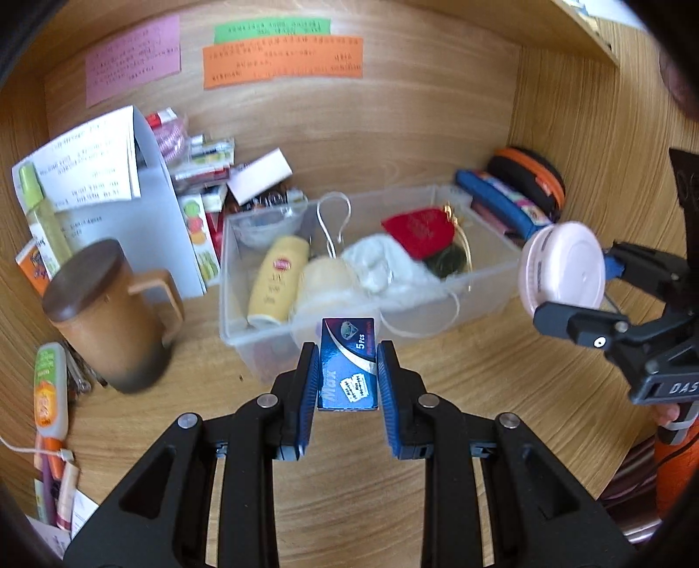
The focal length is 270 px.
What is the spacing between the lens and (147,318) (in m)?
0.173

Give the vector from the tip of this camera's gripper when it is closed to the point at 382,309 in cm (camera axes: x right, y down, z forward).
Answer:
(2.1, -1.8, 4.2)

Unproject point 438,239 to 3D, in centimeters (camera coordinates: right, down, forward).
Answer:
(8.9, -4.3, 25.6)

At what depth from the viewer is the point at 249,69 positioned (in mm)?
237

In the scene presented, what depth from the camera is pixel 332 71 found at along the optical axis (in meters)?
0.273

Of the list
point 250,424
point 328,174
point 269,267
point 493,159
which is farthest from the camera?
point 493,159

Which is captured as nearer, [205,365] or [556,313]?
[556,313]

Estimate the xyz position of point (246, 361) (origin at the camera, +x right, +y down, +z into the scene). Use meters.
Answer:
(-0.070, 0.053, 0.168)

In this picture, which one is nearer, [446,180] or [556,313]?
[556,313]

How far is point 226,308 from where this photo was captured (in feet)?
0.533

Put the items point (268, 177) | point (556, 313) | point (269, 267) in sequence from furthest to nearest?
point (268, 177) > point (269, 267) > point (556, 313)

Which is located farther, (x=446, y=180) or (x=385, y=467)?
(x=446, y=180)

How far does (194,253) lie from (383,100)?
32.3 centimetres

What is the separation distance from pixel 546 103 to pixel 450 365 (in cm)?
47.1

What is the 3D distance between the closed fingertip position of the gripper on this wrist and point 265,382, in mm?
104

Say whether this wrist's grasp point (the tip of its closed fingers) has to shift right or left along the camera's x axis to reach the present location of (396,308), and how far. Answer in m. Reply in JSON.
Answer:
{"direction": "right", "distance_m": 0.032}

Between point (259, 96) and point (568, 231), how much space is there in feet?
1.153

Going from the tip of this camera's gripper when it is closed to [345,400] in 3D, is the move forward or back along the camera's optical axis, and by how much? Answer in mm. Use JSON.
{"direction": "back", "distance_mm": 21}

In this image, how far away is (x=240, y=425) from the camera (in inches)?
2.55

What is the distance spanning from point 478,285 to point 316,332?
0.438 feet

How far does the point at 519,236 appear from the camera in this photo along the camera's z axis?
0.337 m

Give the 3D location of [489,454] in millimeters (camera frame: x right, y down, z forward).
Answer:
(43, 52, 61)

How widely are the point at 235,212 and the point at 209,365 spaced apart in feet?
0.576

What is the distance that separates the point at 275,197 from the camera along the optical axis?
0.994ft

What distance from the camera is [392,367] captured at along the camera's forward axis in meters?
0.098

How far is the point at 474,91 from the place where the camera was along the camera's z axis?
1.112ft

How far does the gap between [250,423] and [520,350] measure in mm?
258
